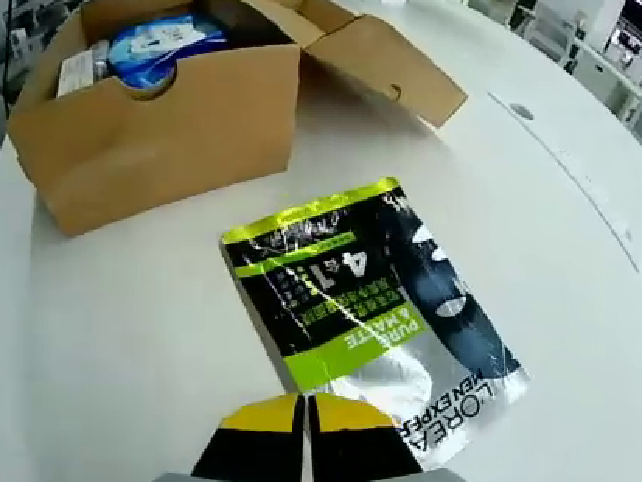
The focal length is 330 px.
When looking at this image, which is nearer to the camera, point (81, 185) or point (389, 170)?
point (81, 185)

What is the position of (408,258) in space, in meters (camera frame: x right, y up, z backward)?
(0.052, -0.010, -0.190)

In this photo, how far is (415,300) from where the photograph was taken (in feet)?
0.573

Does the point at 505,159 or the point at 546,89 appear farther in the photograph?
the point at 546,89

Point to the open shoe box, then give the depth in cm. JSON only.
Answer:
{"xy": [173, 101], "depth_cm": 13.7}

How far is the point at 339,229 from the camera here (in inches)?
7.68

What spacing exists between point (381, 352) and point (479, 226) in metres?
0.124

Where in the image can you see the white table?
(614, 397)

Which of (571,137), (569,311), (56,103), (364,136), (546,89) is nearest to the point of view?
(56,103)

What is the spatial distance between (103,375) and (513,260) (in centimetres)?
26.3

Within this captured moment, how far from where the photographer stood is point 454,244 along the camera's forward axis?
0.204 meters

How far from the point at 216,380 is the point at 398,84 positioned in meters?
0.202

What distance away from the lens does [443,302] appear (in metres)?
0.177

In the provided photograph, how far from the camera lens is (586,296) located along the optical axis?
0.653 ft

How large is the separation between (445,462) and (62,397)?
19.8 cm

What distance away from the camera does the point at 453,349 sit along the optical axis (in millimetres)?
162

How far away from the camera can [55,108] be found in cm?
10.2

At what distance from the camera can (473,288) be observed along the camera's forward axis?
18.7 centimetres

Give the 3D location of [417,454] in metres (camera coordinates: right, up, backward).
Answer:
(0.048, -0.102, -0.129)
